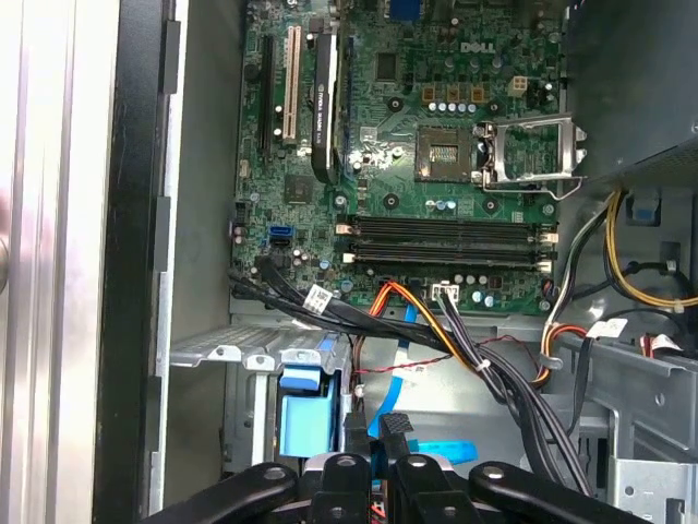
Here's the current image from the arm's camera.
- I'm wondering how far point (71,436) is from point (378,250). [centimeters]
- 30.0 centimeters.
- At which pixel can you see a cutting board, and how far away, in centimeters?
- I can't tell, because I don't see any cutting board.
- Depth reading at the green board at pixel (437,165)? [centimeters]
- 32.8 centimeters.
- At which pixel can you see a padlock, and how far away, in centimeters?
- I can't see the padlock here.
